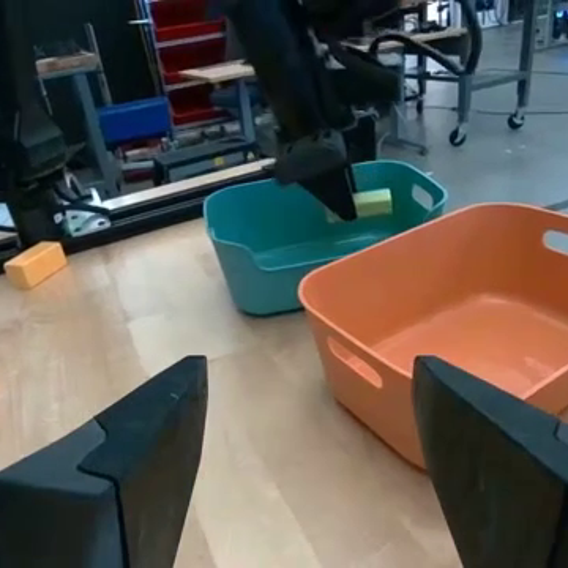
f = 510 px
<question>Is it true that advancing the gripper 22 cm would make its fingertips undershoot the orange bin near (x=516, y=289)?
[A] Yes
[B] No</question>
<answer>A</answer>
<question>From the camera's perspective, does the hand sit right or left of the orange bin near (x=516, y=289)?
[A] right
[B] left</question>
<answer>B</answer>
